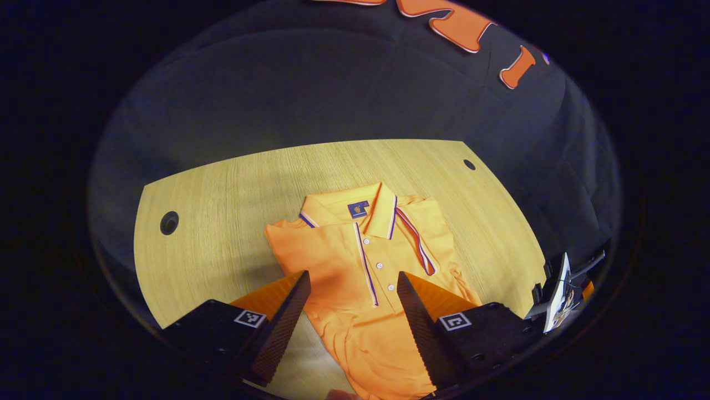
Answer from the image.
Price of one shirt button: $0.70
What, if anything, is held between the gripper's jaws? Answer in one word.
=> Nothing
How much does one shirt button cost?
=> One shirt button costs $0.70.
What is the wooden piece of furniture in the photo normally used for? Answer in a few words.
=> Putting things on
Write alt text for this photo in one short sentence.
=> An orange collared shirt lies on a pale wooden table in front of a robot gripper's two jaws.
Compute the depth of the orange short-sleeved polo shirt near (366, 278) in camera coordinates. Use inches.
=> 8.7 inches.
